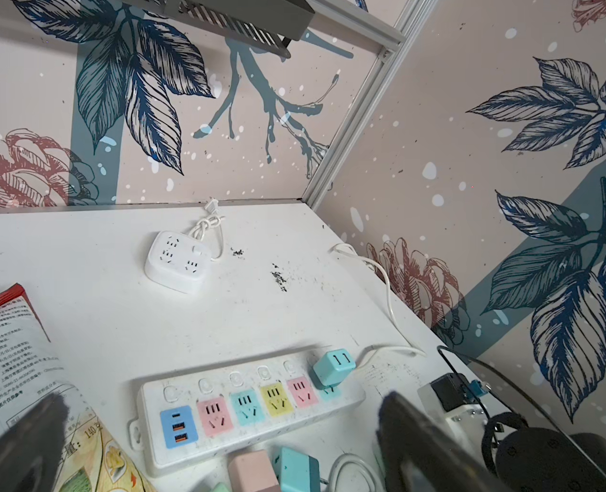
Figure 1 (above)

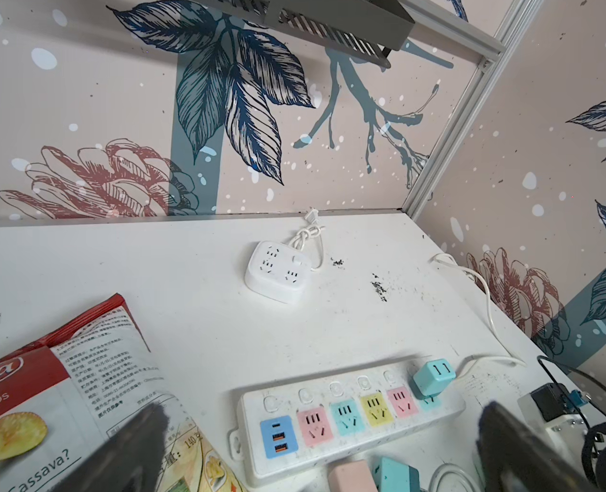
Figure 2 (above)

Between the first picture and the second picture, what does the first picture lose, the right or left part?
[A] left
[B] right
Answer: A
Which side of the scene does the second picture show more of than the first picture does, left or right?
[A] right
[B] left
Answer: B
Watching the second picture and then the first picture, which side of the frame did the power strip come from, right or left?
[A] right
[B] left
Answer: A
